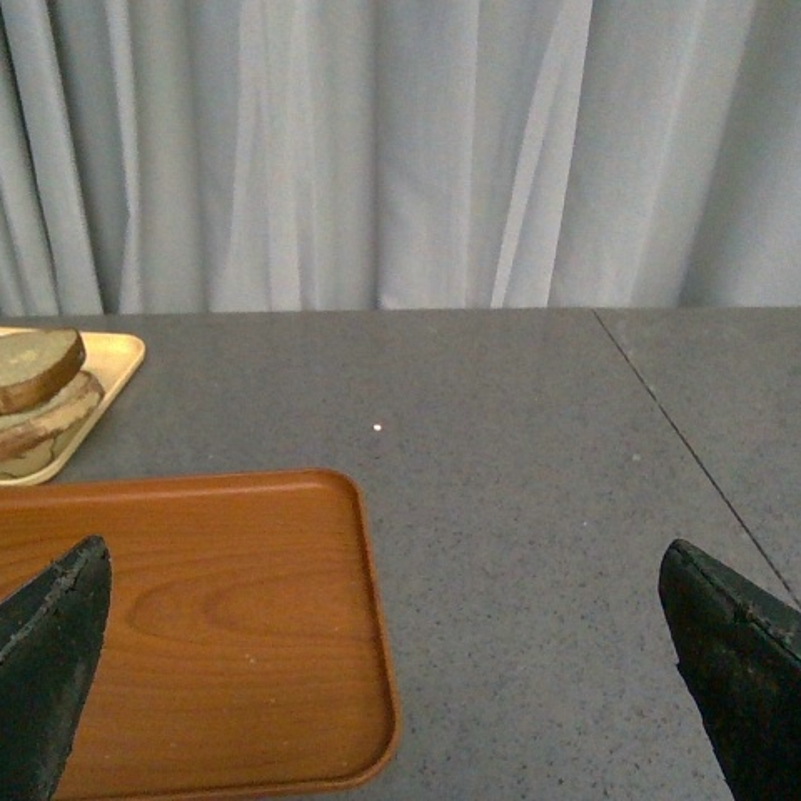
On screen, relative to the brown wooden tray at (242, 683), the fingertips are higher.
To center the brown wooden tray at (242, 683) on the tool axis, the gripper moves 5.4 cm to the left and 22.6 cm down.
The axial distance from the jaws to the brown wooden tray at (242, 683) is 15.0 cm.
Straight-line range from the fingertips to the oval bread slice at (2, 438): 43.0 cm.
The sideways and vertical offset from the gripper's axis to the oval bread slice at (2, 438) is 23.7 cm to the left and 17.9 cm down.
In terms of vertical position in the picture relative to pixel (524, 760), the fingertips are further up.
